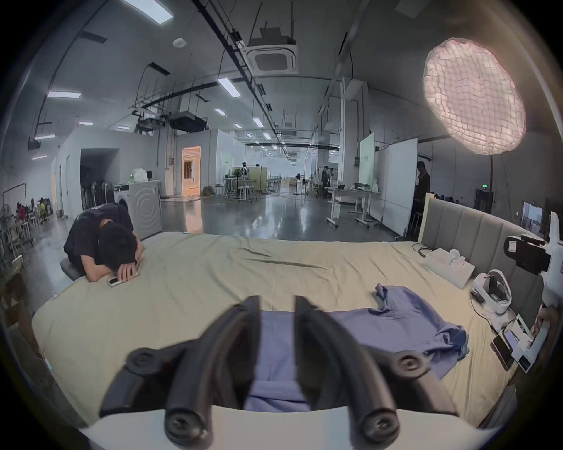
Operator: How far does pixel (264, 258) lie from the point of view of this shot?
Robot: around 0.77 m
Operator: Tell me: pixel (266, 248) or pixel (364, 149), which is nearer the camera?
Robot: pixel (266, 248)
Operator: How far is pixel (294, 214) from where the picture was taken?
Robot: around 4.11 m
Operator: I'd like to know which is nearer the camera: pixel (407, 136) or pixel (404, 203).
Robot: pixel (404, 203)
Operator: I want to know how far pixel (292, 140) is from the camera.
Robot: around 7.14 m
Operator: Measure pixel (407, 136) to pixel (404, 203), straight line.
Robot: around 5.37 m
